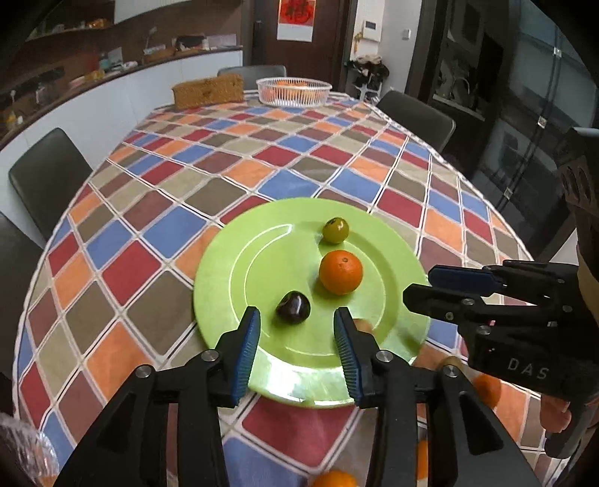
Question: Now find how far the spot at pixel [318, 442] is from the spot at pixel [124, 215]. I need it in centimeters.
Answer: 36.1 cm

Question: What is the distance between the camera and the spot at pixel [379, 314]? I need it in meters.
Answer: 0.197 m

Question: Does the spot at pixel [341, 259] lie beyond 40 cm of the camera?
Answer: no

